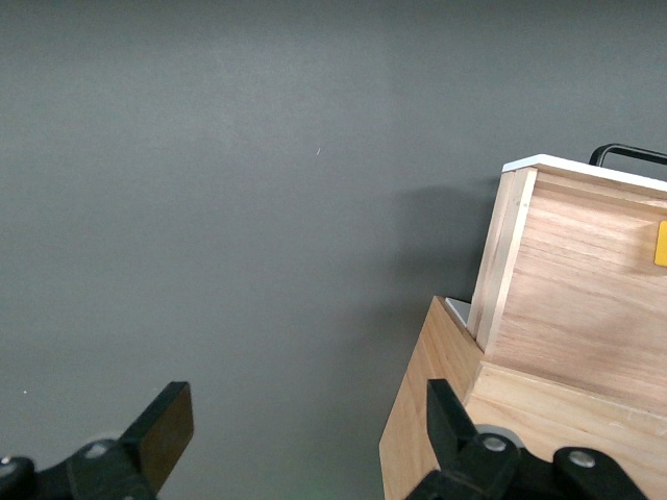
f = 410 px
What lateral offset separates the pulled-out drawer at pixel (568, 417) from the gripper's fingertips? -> 22.6 cm to the right, more or less.
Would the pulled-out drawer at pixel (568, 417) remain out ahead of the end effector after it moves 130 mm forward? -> Yes.
